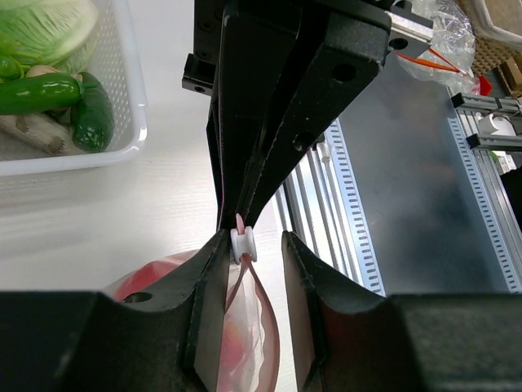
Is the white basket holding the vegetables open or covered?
The white basket is open at the top.

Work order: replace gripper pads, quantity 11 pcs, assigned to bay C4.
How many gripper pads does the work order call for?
11 pcs

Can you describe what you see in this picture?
Black gripper fingers are near a white, ring-like piece at the top of a pinkish bag on a pale table, with a white basket of green vegetables to the left and metal rails to the right.

